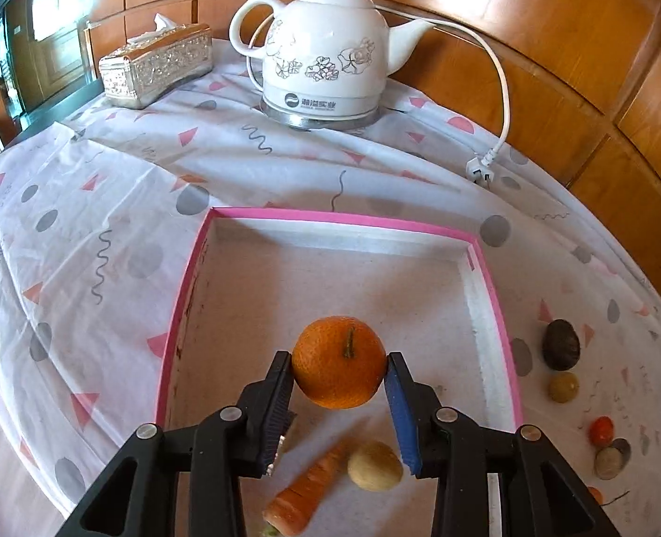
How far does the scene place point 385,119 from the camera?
1.103 feet

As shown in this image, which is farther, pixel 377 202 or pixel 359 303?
pixel 377 202

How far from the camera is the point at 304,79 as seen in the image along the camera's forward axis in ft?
0.823

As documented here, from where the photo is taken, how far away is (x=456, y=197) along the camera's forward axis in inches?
9.06

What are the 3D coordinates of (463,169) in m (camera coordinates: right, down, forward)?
(0.154, -0.118, 0.298)

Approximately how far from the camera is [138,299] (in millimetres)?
163

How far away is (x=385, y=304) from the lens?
183 mm

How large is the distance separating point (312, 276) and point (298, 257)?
17 mm

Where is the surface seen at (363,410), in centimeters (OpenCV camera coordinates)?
(1.8, 7.8, 14.4)

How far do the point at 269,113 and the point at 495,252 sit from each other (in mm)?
290

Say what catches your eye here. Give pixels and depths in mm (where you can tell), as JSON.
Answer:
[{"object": "silver tissue box", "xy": [156, 68], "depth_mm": 288}, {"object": "small red tomato", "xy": [601, 430]}, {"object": "pink-rimmed white box", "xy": [341, 217], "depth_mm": 186}, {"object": "white electric kettle", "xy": [326, 51], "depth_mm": 225}, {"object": "yellow-green fruit", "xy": [563, 387], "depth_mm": 152}, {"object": "carrot", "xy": [303, 496], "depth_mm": 101}]

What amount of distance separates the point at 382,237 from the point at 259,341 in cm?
10.6

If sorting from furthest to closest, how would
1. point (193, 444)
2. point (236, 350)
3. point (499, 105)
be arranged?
point (499, 105) > point (236, 350) > point (193, 444)

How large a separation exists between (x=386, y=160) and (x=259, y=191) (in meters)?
0.123

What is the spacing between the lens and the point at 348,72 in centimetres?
24.5

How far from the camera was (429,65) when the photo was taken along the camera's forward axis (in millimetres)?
311

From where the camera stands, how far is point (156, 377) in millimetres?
137

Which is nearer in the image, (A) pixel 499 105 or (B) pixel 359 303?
(B) pixel 359 303
